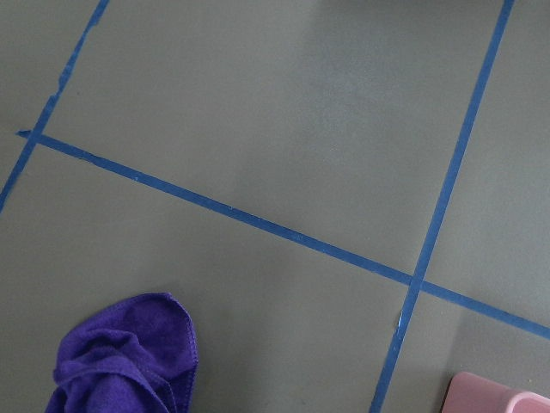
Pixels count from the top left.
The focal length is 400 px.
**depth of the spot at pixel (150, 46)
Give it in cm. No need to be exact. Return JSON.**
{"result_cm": 41}

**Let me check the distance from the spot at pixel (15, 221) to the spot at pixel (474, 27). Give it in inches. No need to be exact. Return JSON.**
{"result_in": 20}

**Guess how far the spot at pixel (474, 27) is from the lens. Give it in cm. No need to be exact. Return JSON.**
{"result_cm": 42}

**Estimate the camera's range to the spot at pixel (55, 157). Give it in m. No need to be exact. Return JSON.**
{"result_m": 0.39}

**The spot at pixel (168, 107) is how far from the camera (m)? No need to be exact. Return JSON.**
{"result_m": 0.40}

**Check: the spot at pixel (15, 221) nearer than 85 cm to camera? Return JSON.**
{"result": true}

